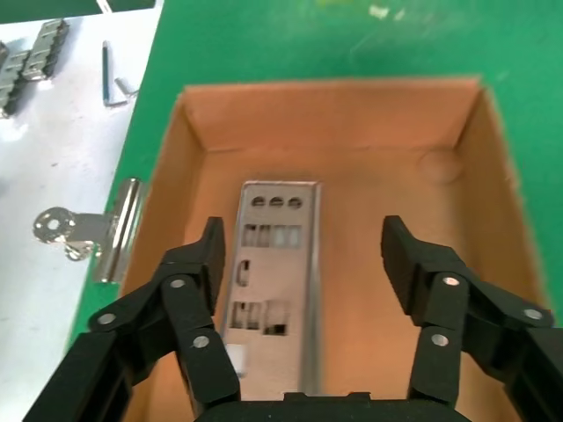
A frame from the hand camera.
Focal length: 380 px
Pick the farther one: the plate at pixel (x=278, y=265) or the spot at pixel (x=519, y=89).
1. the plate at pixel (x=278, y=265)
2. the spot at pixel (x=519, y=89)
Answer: 2
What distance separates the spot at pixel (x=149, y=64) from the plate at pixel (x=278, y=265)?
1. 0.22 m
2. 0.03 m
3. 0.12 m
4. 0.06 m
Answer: 1
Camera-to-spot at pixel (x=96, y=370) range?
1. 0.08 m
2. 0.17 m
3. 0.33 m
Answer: 1
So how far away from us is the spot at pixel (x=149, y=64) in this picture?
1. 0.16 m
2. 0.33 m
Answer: 2
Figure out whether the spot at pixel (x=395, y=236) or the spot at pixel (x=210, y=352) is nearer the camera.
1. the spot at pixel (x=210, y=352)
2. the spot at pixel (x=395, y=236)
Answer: 1
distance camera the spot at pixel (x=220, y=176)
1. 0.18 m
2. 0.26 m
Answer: 2
